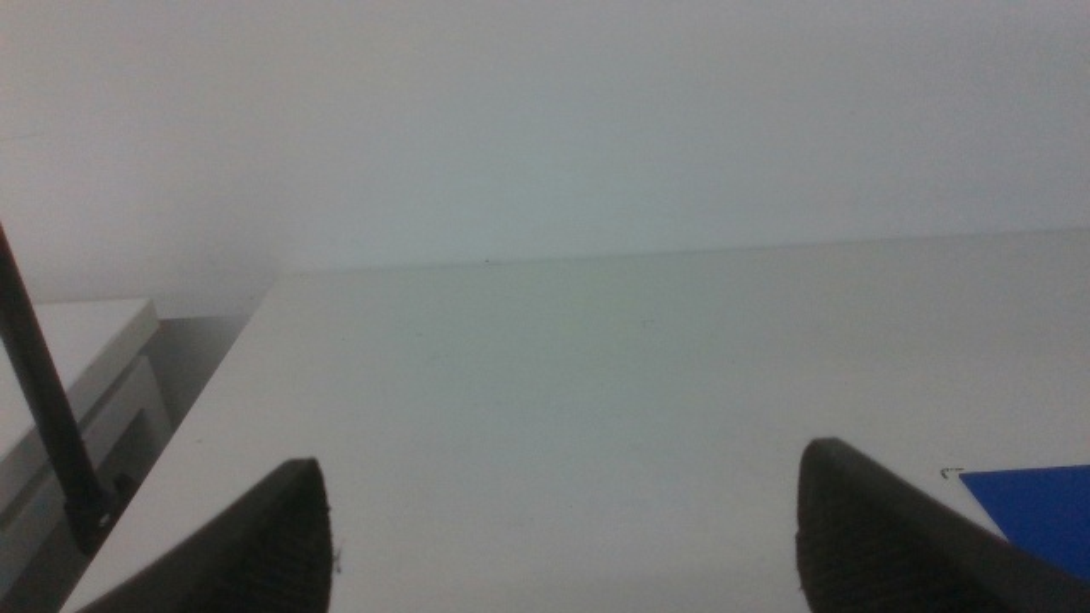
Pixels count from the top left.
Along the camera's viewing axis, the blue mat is thirty-five centimetres out.
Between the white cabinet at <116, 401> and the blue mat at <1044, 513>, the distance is fifty-eight centimetres.
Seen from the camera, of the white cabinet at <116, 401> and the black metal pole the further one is the white cabinet.
